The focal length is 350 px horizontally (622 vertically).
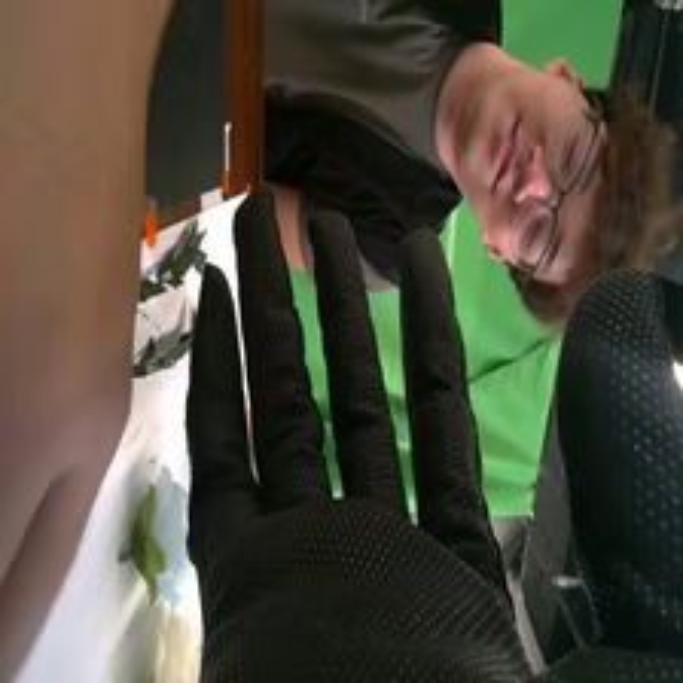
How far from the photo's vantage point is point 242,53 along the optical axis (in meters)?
0.363

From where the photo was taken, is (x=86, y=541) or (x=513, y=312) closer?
(x=86, y=541)

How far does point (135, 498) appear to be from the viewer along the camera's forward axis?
0.700ft

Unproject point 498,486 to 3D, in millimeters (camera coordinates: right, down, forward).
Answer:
(686, 370, 1531)

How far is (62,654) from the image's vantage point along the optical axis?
0.537 feet

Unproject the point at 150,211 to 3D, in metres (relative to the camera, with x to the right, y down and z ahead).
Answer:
(-0.122, -0.045, 0.216)

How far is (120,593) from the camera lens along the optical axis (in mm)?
202

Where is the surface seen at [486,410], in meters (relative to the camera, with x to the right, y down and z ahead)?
(0.610, 0.172, 1.482)

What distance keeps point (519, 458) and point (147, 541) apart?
5.225ft

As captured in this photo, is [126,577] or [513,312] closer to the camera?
[126,577]

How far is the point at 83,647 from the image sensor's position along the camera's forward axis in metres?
0.176

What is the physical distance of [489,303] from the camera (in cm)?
140.2

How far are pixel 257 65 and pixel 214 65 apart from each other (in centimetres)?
13.0

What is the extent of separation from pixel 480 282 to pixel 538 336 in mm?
279

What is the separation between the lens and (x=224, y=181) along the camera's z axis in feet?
1.090

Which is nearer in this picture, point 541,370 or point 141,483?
point 141,483

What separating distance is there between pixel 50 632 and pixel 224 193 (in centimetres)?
23.9

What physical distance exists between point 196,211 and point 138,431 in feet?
0.369

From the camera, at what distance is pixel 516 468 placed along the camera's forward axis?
4.975ft

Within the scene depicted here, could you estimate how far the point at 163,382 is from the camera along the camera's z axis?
240 millimetres

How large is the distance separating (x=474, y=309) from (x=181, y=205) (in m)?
1.326
